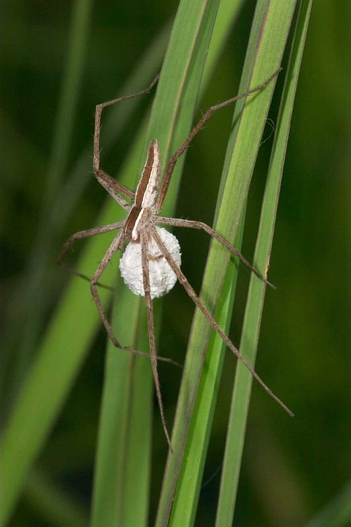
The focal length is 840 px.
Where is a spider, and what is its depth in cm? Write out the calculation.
Pixel: (155, 240)
Edges: (136, 93), (170, 448)
Span in pixels = √((170 − 136)² + (448 − 93)²) = 357 px
True span ≈ 4.5 cm
Depth = focal length × true span / span in pixels = 840 × 4.5 / 357 = 10.6 cm
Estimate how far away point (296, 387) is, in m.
0.134
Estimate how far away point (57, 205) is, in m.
0.130
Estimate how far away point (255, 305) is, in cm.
8.7
